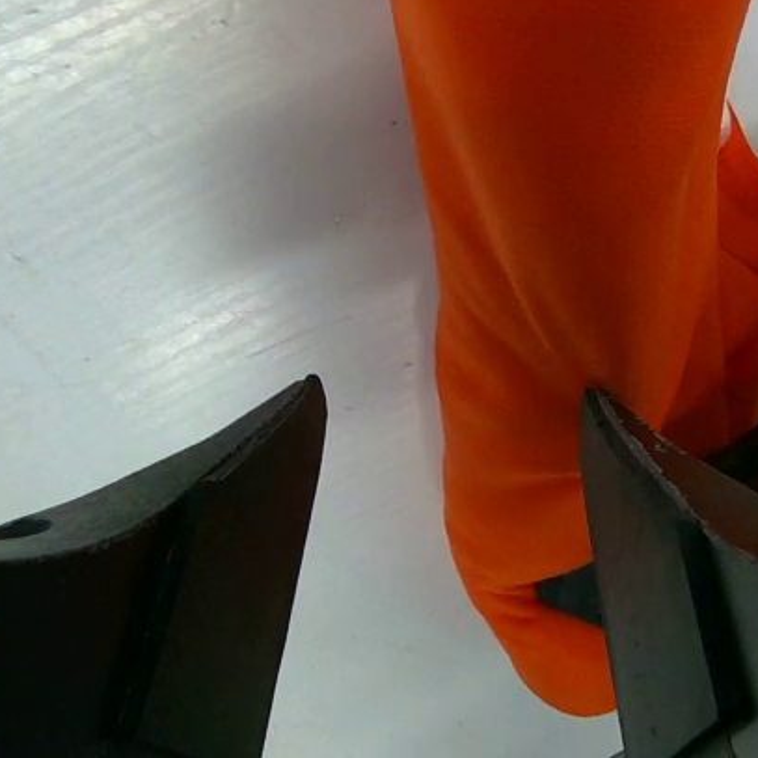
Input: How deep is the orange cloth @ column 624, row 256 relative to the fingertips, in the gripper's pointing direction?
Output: 0.02 m.
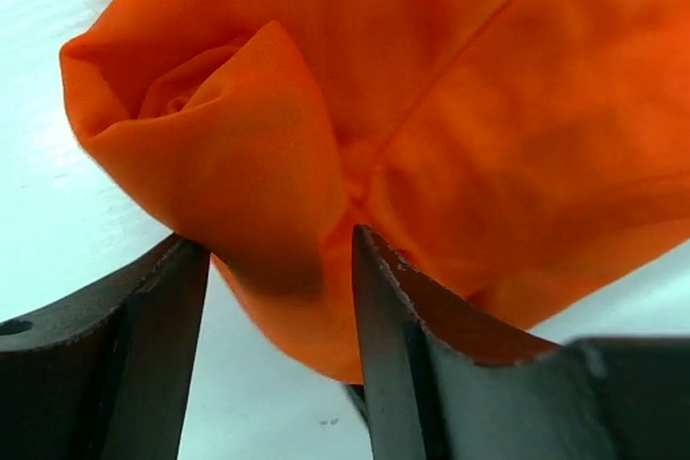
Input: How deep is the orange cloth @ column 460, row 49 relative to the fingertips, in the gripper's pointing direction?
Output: 0.06 m.
